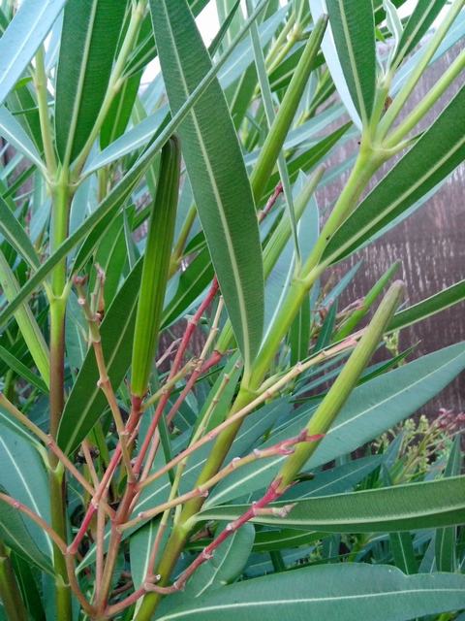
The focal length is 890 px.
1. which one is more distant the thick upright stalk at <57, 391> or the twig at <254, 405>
The thick upright stalk.
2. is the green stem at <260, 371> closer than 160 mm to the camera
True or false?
False.
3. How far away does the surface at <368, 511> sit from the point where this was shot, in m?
Approx. 0.357 m.
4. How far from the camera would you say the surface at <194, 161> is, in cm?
Approx. 33.8 cm.
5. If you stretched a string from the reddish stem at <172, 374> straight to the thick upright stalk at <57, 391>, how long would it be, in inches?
Approx. 2.3 in.
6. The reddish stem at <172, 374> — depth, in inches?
Approx. 16.9 in.
